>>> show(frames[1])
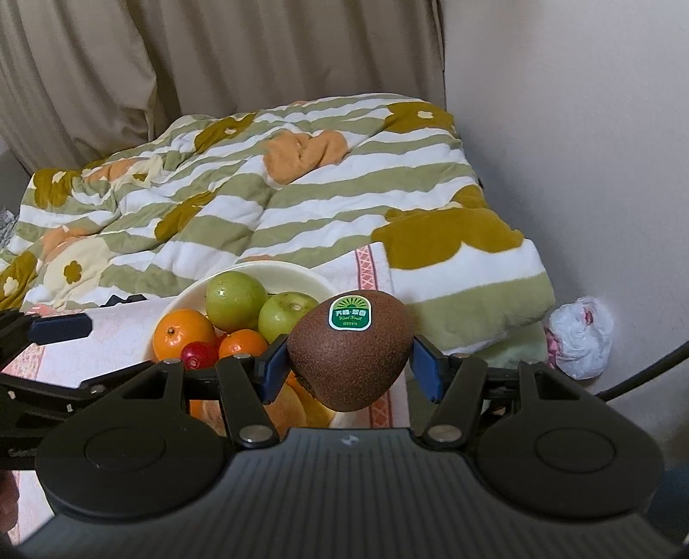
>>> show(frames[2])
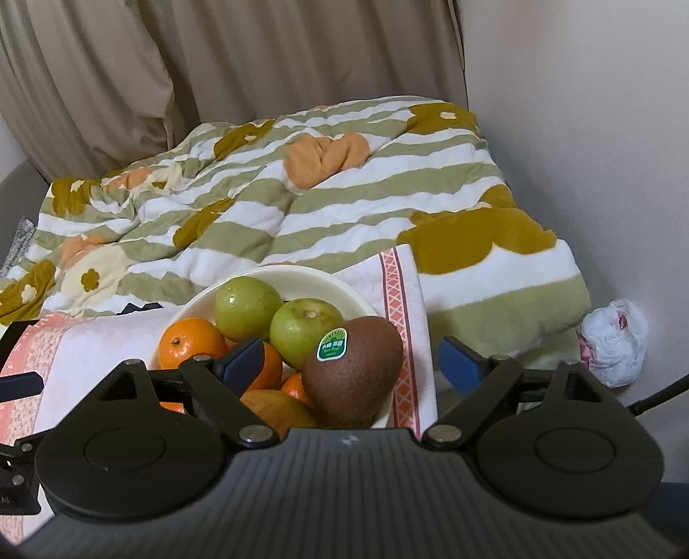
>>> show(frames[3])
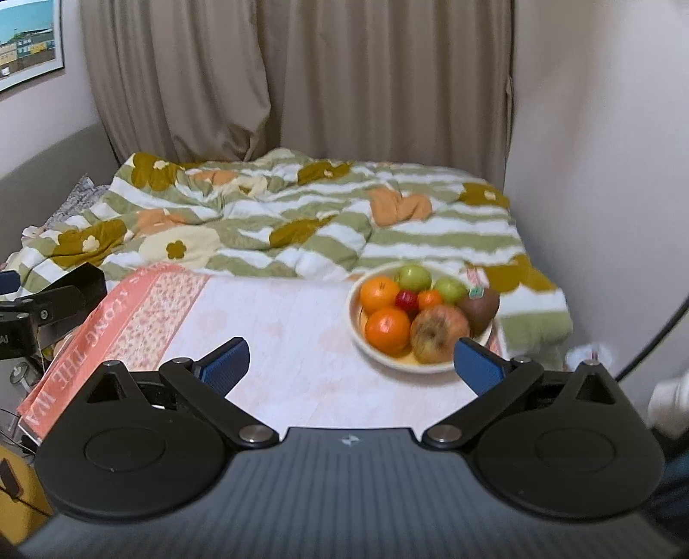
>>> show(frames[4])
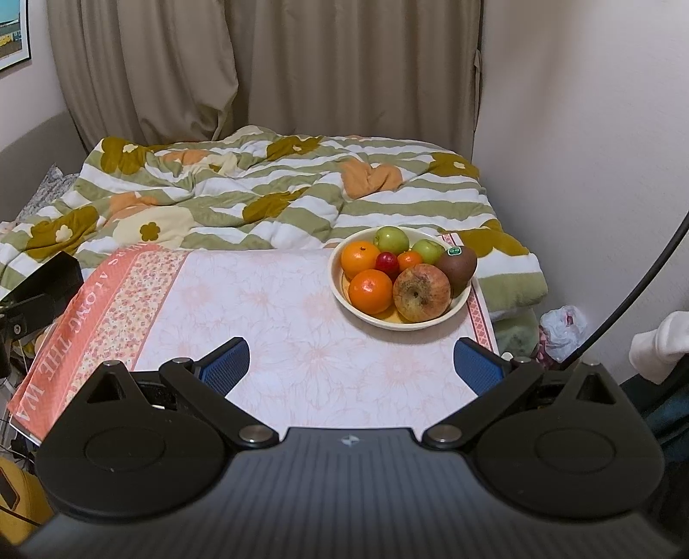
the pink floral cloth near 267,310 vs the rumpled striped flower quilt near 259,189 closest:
the pink floral cloth
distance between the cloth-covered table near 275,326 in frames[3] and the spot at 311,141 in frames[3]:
127.9 cm
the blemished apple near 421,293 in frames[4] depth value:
37.3 cm
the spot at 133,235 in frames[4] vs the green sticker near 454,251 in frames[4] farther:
the spot at 133,235 in frames[4]
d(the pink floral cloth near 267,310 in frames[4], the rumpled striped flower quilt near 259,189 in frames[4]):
72.0 cm
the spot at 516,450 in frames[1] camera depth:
4.7 cm
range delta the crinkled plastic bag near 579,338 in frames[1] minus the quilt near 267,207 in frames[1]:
-24.1 cm
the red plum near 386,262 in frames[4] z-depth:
42.3 cm
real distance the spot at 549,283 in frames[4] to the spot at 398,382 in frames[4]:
77.0 cm
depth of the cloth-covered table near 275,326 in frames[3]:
44.8 cm
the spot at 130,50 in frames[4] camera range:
99.3 cm
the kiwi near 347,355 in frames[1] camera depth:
11.7 cm
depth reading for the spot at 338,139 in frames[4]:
134.6 cm
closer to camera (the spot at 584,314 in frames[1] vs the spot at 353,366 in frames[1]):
the spot at 353,366 in frames[1]
